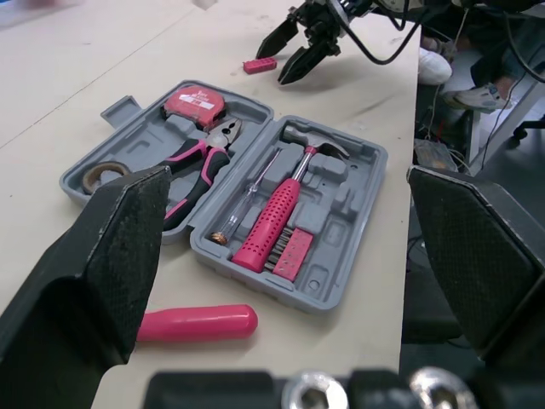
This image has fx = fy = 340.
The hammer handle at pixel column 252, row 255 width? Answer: It's about 20 mm across.
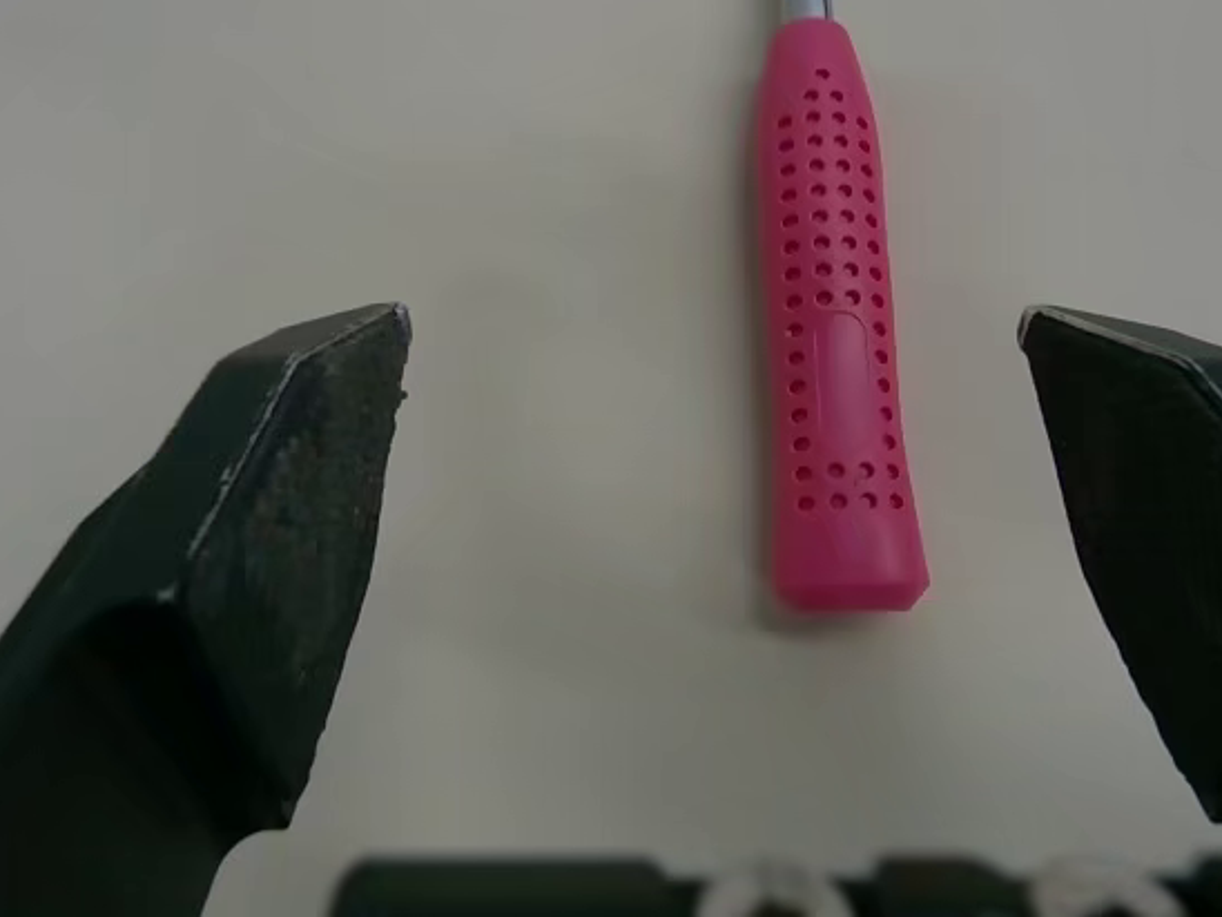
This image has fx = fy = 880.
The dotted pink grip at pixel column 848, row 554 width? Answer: It's about 20 mm across.
